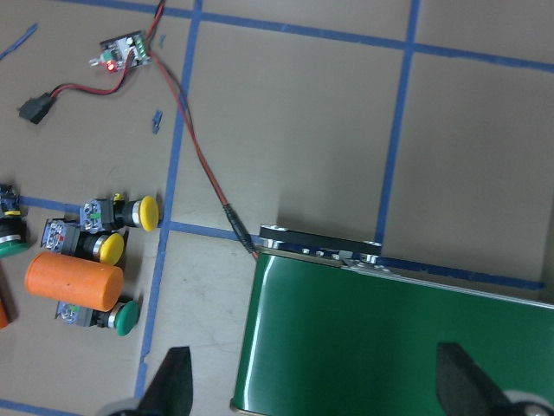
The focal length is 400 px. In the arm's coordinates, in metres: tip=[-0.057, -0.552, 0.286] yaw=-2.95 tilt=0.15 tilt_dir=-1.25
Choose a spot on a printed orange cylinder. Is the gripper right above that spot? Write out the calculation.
Printed orange cylinder: at (62, 277)
Where the gripper would land: (299, 279)
Error right in the picture: about -0.232 m
Error up in the picture: about 0.005 m
Picture right, in the arm's axes = (cos(yaw), sin(yaw)) = (cos(-2.95), sin(-2.95)) = (-0.982, -0.190)
Picture up, in the arm's axes = (-sin(yaw), cos(yaw)) = (0.190, -0.982)
Move = error right * picture right + error up * picture up = -0.232 * (-0.982, -0.190) + 0.005 * (0.190, -0.982) = (0.229, 0.039) m
Goal = tip + move = (-0.057, -0.552) + (0.229, 0.039) = (0.172, -0.513) m
Distance to move = sqrt(0.229^2 + 0.039^2) = 0.232 m
Lined up (within 0.02 m)? 0.232 >= 0.02, so no
